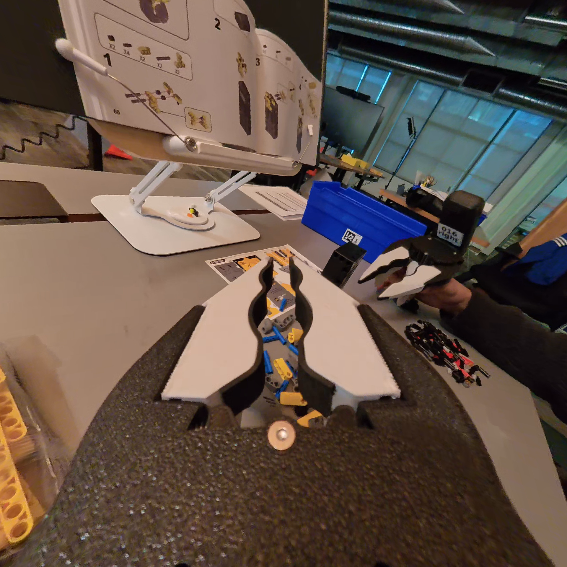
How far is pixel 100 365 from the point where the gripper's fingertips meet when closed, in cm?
15.9

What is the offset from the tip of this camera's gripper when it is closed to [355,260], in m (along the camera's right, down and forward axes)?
(0.074, -0.009, 0.092)

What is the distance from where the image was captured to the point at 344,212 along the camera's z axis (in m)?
0.540

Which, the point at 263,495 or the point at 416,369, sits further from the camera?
the point at 416,369

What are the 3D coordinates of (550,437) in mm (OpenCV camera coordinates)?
(429, 248, 383)

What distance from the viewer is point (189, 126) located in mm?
227

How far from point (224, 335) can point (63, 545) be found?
0.171ft

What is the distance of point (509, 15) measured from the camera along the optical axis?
2.971 metres

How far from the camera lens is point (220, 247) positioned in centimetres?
37.6

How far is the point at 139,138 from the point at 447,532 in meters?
0.279

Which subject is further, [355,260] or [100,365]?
[355,260]

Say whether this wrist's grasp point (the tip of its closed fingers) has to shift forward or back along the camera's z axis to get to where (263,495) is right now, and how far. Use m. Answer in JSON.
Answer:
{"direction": "back", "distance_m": 0.109}

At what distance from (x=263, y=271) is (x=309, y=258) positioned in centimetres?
35.1

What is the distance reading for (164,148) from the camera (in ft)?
0.727

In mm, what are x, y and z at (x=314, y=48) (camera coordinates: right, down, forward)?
(48, -364, 369)

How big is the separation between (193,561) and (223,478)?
0.011m

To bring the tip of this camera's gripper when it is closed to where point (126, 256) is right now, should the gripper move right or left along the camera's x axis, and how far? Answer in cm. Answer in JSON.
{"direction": "left", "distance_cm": 18.5}

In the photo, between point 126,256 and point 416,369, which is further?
point 126,256

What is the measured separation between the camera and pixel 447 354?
353 millimetres

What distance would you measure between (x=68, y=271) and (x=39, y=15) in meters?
0.186

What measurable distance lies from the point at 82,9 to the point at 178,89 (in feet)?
0.223

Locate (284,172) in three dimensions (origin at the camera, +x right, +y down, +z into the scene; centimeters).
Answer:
(0.2, -18.0, 38.4)

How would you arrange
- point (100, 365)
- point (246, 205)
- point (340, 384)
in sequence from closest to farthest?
point (340, 384) < point (100, 365) < point (246, 205)

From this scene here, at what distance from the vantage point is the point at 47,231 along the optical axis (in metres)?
0.267

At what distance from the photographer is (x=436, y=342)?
0.373m

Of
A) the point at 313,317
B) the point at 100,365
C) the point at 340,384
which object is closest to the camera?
the point at 340,384

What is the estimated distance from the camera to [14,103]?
2.543 m
